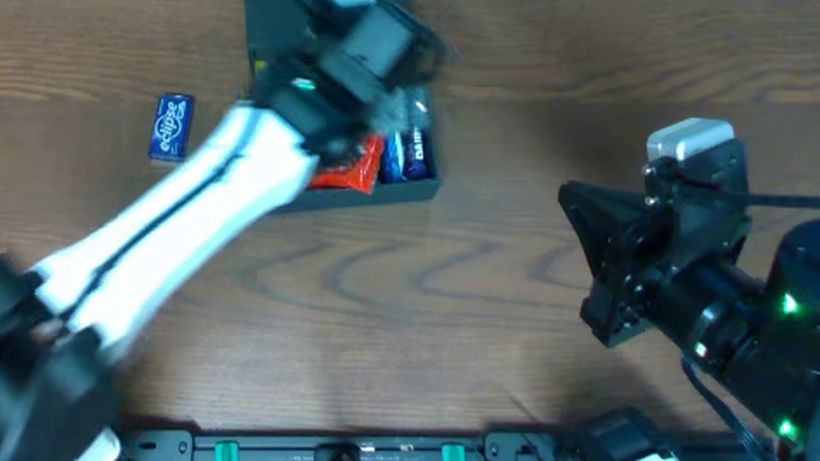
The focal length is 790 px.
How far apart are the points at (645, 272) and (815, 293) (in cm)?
10.6
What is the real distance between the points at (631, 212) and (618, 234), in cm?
1.9
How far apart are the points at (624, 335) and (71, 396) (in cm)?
32.1
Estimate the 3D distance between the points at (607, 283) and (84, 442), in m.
0.324
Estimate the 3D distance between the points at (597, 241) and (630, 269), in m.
0.082
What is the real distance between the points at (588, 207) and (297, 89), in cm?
20.6
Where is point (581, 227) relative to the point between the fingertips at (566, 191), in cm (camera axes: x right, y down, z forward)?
0.5, 2.3, -1.8
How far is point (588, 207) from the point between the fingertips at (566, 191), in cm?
3.4
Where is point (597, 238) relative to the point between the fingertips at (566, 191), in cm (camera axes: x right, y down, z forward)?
1.4, 3.0, -2.1
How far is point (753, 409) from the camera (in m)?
0.417
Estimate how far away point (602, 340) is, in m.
0.475
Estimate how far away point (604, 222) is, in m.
0.493
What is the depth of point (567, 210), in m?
0.539
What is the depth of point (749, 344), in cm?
41.4
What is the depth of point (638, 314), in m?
0.473
